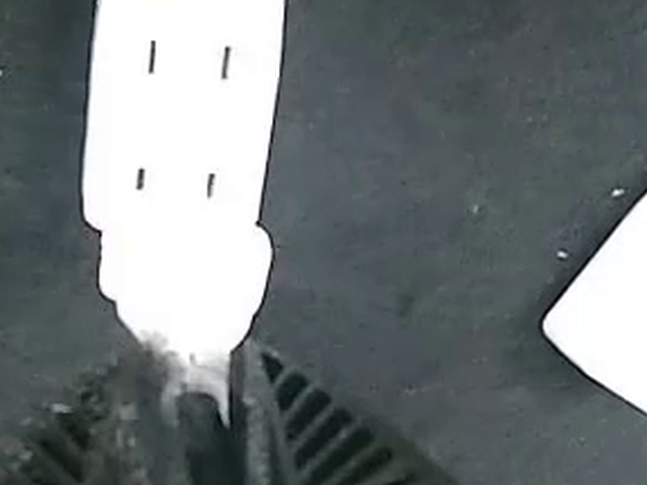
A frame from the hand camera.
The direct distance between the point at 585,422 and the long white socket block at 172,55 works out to 140 millimeters.
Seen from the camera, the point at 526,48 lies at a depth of 197 millimeters.
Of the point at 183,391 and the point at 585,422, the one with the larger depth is the point at 585,422.
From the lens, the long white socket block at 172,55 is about 151 millimeters away.
